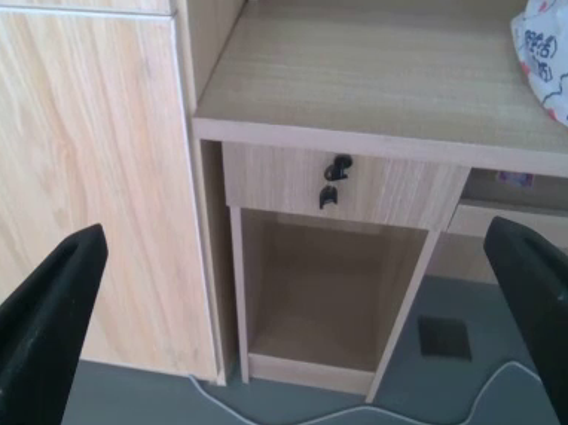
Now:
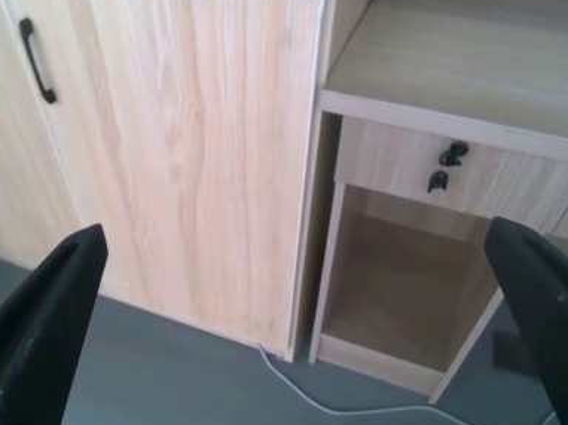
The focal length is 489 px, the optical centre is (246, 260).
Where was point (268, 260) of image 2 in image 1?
[177, 293]
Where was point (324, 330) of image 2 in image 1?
[251, 350]
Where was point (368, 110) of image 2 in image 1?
[245, 134]
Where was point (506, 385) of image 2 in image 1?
[435, 370]
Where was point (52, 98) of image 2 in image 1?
out of view
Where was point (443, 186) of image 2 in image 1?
[334, 200]
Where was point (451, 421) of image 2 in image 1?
[389, 416]
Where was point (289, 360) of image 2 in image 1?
[222, 384]
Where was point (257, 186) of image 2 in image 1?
[149, 221]
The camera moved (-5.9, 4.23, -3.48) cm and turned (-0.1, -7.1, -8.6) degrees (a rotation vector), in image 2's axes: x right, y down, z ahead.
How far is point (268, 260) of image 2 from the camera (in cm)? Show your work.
In image 1: (177, 293)
Lens distortion: small
Corrected for the turn = (177, 293) rotated by (0.1, 7.1, 8.6) degrees = (234, 286)
Shift in x = 234 - 268 = -34 px
Pixels from centre = 234 - 246 = -12 px
Depth = (focal length * move right - pixels from centre * move ahead) / shift = (489 * (-5.9) - (-12) * (-3.48)) / (-34) = (-2885.1 - 41.76) / (-34) = -2926.86 / (-34) = 86.1 cm
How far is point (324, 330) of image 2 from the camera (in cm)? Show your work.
In image 1: (251, 350)
Lens distortion: small
Corrected for the turn = (251, 350) rotated by (0.1, 7.1, 8.6) degrees = (298, 354)
Shift in x = 298 - 324 = -26 px
Pixels from centre = 298 - 246 = 52 px
Depth = (focal length * move right - pixels from centre * move ahead) / shift = (489 * (-5.9) - 52 * (-3.48)) / (-26) = (-2885.1 - (-180.96)) / (-26) = -2704.14 / (-26) = 104.0 cm
